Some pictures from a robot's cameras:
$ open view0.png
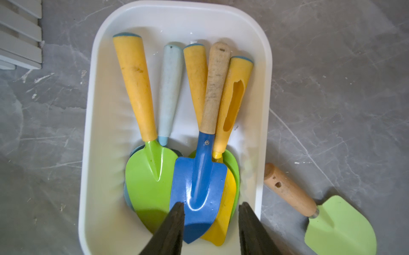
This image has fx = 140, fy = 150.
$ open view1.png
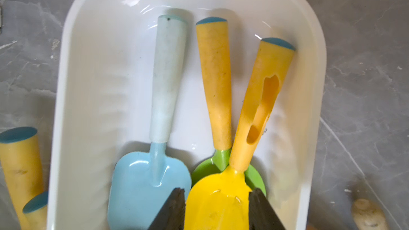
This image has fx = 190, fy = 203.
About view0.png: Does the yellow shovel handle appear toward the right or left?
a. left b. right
a
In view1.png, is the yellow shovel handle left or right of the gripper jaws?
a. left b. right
b
